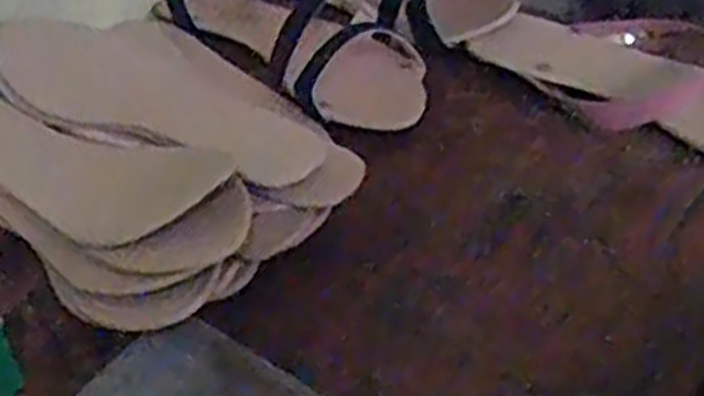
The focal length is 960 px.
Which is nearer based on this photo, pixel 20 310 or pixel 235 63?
pixel 20 310

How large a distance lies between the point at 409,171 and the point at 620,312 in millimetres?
139

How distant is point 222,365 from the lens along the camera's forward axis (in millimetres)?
450

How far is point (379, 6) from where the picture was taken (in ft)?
2.08

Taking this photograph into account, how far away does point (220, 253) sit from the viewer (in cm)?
45.4

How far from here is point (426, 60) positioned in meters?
0.60

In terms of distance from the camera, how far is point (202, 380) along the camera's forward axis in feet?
1.46

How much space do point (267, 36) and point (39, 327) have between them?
253 mm

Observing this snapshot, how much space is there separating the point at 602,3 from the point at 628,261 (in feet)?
2.89

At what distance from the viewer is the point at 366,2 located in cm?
63.7

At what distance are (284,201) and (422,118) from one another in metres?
0.13

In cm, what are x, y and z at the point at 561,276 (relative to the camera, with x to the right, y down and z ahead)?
(10.7, 4.1, 50.3)

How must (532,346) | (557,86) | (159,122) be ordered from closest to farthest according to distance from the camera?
(532,346) → (159,122) → (557,86)

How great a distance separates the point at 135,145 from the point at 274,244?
107 millimetres

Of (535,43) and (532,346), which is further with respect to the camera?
(535,43)

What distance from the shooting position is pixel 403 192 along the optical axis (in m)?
0.54

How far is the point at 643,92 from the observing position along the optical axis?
1.901 feet

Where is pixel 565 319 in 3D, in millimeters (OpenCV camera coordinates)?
(106, 61, 485)

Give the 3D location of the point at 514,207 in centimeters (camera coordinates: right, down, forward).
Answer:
(8.9, 0.6, 53.9)

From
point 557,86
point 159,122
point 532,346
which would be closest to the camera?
point 532,346

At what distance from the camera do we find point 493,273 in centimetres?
50.8

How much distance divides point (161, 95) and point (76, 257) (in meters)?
0.12

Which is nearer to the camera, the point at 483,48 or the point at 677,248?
the point at 677,248
